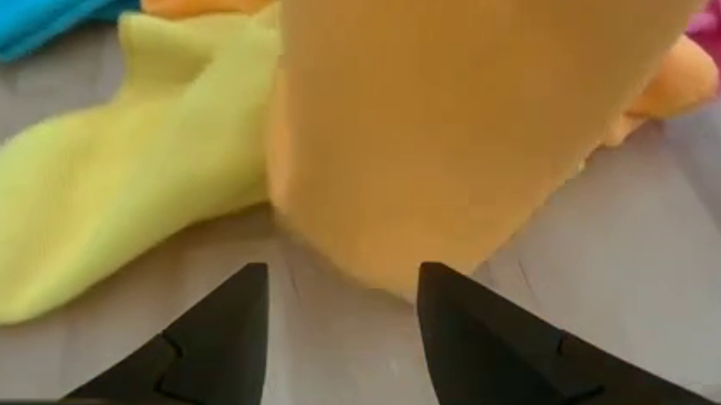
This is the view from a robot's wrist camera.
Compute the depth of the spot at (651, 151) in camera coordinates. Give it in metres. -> roughly 0.30 m
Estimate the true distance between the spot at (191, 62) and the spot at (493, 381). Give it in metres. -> roughly 0.24 m
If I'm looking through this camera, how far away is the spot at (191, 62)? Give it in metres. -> roughly 0.28 m
